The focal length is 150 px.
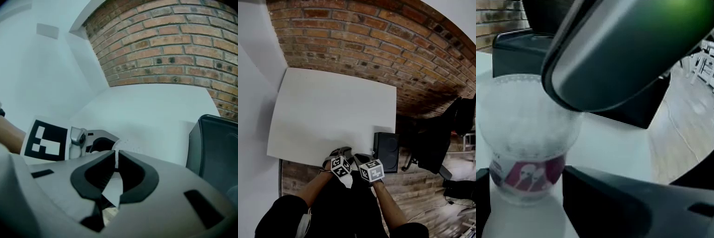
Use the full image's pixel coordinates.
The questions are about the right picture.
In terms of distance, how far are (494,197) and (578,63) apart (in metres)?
0.12

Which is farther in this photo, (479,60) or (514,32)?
(479,60)

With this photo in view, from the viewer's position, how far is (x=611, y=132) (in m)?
0.20

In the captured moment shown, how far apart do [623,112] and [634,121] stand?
0.069ft

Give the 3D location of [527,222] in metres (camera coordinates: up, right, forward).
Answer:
(-0.076, -0.040, 0.094)

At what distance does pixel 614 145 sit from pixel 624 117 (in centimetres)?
5.0

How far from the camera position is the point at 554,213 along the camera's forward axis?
4.21 inches

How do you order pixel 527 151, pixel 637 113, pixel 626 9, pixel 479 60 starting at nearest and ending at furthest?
pixel 626 9 < pixel 527 151 < pixel 637 113 < pixel 479 60

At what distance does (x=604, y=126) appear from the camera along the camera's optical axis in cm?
20.9

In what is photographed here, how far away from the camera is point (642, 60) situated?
42 mm

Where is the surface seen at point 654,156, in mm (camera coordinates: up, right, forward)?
(-44, 72, 194)

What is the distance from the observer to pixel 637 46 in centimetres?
3.9

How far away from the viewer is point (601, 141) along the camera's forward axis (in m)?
0.19

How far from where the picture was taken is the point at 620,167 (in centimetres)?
16.6

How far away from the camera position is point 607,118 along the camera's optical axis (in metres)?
0.23

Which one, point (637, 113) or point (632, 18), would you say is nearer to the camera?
point (632, 18)

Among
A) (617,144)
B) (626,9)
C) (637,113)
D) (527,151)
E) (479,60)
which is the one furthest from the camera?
(479,60)

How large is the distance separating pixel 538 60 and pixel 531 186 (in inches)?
6.37

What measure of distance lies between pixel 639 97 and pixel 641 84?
162mm

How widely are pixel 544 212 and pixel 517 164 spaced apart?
63 mm

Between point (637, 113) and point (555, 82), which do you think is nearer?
point (555, 82)

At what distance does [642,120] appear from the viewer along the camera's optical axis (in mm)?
221

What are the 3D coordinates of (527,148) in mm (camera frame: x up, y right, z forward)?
(-16, -32, 72)
